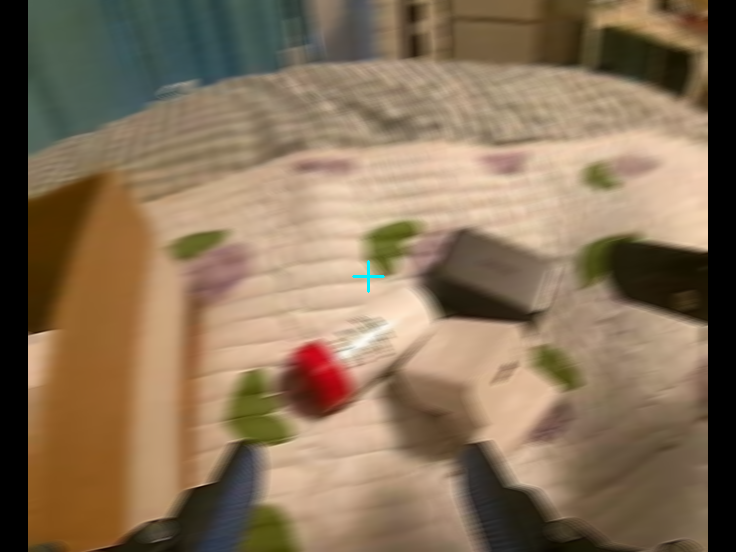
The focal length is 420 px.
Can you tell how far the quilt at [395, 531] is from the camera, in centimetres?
Depth: 16.7cm.
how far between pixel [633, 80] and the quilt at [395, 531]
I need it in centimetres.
approx 227.8cm
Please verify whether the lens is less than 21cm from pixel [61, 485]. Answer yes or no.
Yes.
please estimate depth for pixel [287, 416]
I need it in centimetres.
Around 20.2cm.
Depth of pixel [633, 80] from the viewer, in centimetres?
It's 162.6cm away.
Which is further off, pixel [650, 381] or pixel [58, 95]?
Pixel [58, 95] is farther.
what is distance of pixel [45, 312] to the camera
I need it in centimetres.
Roughly 22.3cm from the viewpoint.
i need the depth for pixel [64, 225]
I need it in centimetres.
It's roughly 17.6cm from the lens.
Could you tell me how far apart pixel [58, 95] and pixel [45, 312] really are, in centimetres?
approx 147.6cm
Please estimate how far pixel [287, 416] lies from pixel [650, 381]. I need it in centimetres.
About 19.4cm, straight-line.
